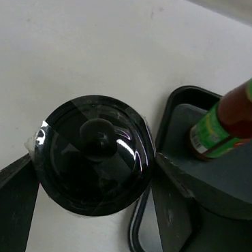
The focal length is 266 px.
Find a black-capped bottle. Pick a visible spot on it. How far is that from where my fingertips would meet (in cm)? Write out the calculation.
Where the fingertips would meet: at (94, 159), depth ≈ 14.9 cm
Black-capped bottle: at (95, 150), depth ≈ 11.2 cm
Ahead = object depth - fingertip depth = 11.2 - 14.9 = -3.7 cm
Right of the fingertips ≈ 0.2 cm
Down from the fingertips ≈ -0.8 cm
Straight-line distance = √(ahead² + right² + down²) = √((-3.7)² + 0.2² + (-0.8)²) = 3.8 cm
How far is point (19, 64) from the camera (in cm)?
37.0
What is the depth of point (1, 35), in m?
0.386
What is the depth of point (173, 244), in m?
0.099
